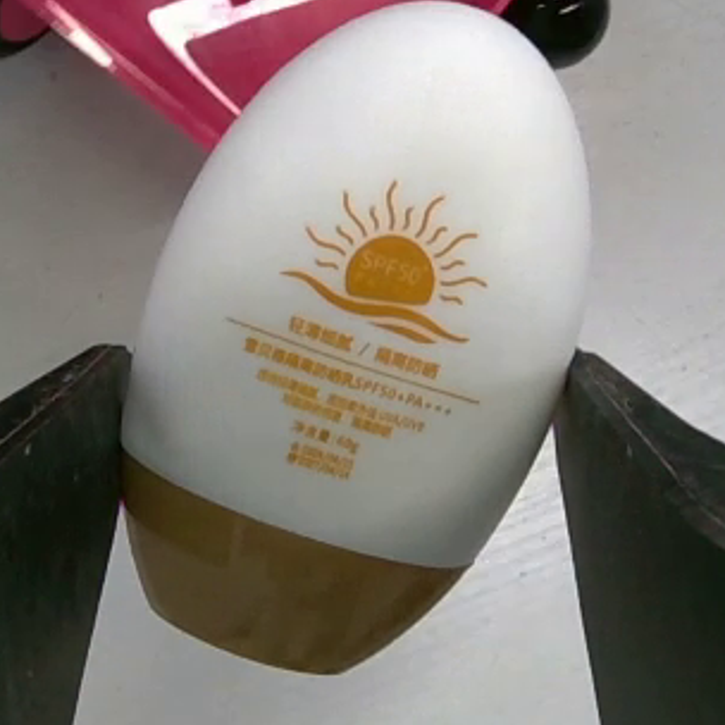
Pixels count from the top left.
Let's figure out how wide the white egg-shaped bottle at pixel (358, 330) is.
Approximately 2.3 in.
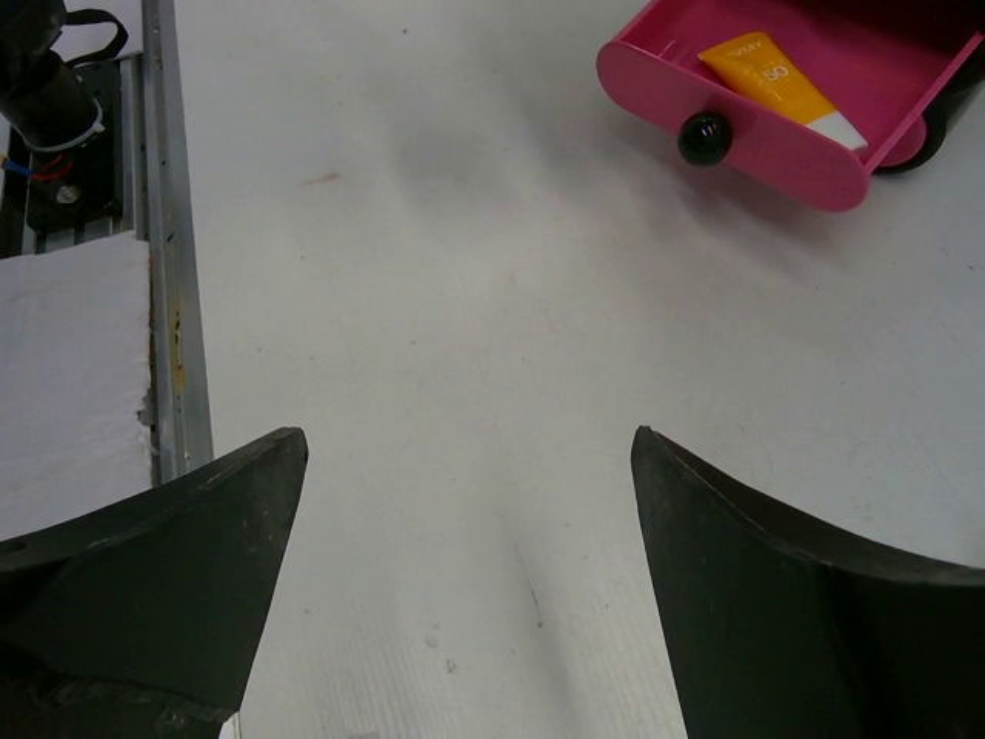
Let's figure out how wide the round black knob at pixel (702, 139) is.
Approximately 1.2 in.
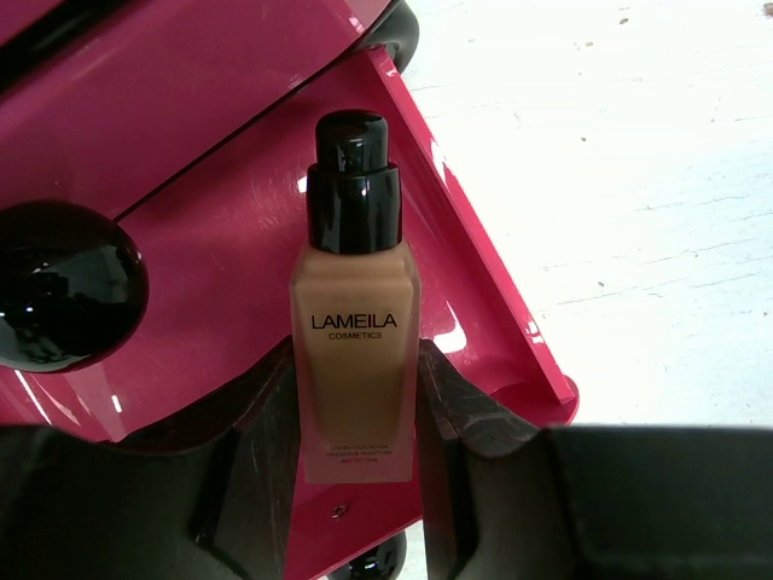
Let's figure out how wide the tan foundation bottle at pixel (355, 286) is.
Approximately 1.2 in.
